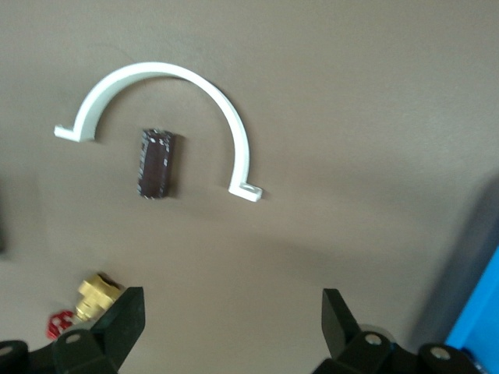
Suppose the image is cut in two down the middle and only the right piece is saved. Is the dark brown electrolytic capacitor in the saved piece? no
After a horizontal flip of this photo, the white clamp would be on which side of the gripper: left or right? right
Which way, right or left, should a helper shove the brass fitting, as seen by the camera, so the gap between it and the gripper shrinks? right
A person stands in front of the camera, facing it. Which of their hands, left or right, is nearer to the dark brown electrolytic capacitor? right
